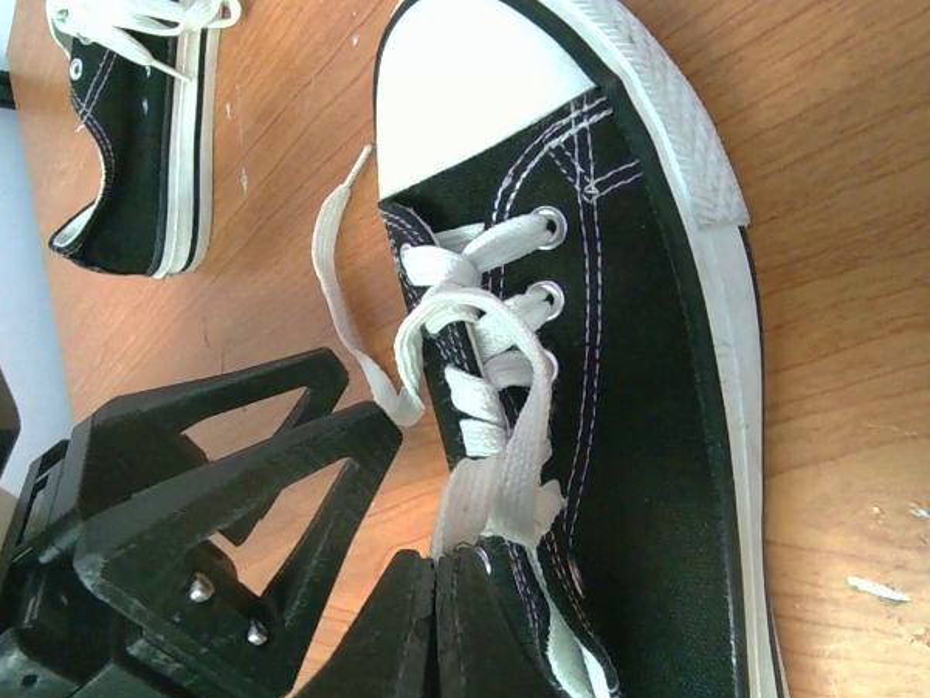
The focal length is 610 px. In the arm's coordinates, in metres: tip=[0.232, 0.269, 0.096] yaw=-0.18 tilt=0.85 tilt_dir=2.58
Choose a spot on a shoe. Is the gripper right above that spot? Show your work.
Shoe: at (563, 208)
Going straight down, the gripper lands at: (630, 496)
Offset right in the picture ≈ -0.016 m
Offset up in the picture ≈ 0.062 m
Picture right, in the arm's axes = (cos(yaw), sin(yaw)) = (cos(-0.18), sin(-0.18)) = (0.984, -0.179)
Picture up, in the arm's axes = (-sin(yaw), cos(yaw)) = (0.179, 0.984)
Move = offset right × picture right + offset up × picture up = -0.016 × (0.984, -0.179) + 0.062 × (0.179, 0.984) = (-0.005, 0.064) m
Target = tip + move = (0.232, 0.269) + (-0.005, 0.064) = (0.227, 0.333) m
Length of the move = √((-0.005)² + 0.064²) = 0.064 m
Lined up (within 0.02 m)? 0.064 ≥ 0.02, so no
